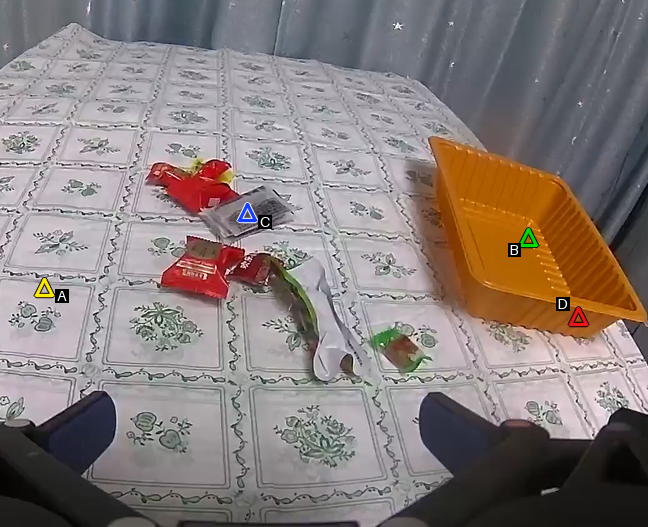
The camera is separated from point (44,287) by 318 mm.
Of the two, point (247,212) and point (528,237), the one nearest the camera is point (247,212).
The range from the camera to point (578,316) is 402 mm.
